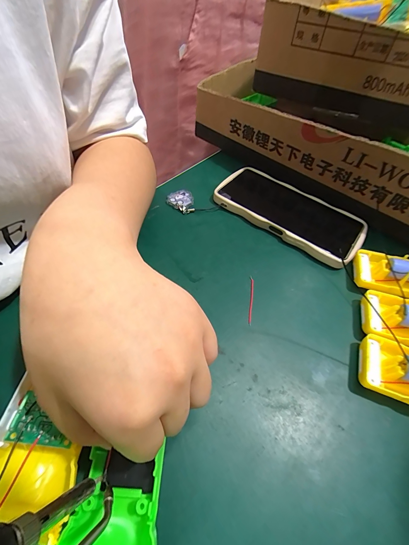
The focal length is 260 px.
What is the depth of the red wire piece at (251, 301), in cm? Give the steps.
Opposite edges: (252, 277), (250, 325)
Real size: about 4.4 cm
Size in the image = sqrt((252 - 250)^2 + (325 - 277)^2) = 48 px
Distance from the camera = focal length * real size / size in the image = 260 * 4.4 / 48 = 23.8 cm
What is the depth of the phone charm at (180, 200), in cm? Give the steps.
Opposite edges: (166, 201), (194, 201)
Real size: about 3.3 cm
Size in the image = 194 - 166 = 28 px
Distance from the camera = focal length * real size / size in the image = 260 * 3.3 / 28 = 30.6 cm
